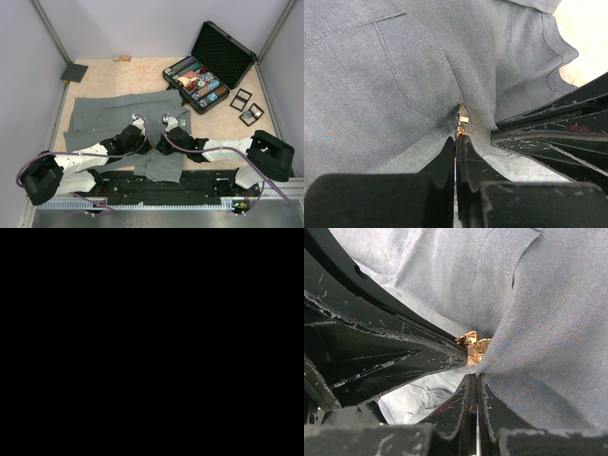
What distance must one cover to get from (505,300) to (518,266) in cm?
2.3

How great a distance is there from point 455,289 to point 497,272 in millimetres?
39

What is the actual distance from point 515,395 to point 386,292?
3.97 inches

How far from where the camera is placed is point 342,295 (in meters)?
0.105

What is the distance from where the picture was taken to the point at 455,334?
188 millimetres

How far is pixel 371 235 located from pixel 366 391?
177 mm

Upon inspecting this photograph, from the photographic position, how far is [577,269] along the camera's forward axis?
143 mm

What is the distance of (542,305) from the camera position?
14.7 cm

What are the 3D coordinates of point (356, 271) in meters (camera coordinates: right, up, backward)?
(-0.048, 0.035, -0.125)

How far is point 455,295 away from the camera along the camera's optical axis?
0.610 feet

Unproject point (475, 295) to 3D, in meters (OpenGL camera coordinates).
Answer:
(0.014, 0.033, -0.172)

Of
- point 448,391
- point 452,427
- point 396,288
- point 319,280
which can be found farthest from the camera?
point 396,288

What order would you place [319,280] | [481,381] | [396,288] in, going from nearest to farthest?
[319,280] < [481,381] < [396,288]

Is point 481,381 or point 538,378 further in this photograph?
point 538,378

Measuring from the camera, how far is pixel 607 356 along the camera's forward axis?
136mm

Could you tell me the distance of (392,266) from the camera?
23.9 cm

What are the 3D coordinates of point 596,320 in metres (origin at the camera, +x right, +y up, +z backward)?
(0.085, 0.013, -0.137)

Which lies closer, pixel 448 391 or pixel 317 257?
pixel 317 257

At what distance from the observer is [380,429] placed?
35 millimetres

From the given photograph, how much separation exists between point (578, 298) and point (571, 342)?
0.027 meters

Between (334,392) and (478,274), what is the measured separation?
114 mm

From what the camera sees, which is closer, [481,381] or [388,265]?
[481,381]

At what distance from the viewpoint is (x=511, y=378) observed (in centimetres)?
15.5
